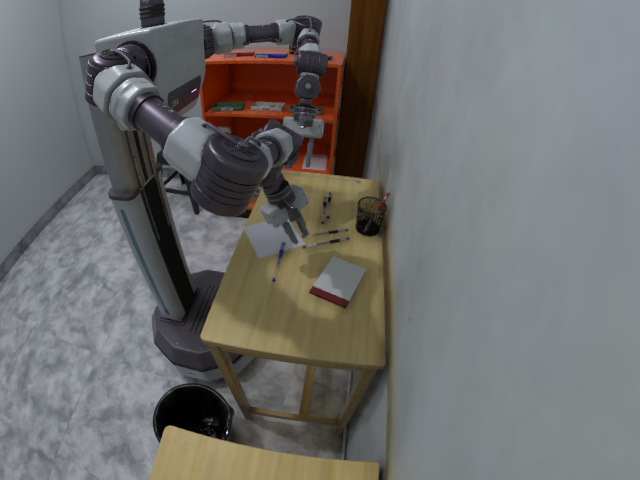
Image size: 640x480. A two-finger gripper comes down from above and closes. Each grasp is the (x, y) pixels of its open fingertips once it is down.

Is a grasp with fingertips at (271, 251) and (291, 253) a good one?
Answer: Yes

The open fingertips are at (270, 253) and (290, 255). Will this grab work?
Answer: Yes

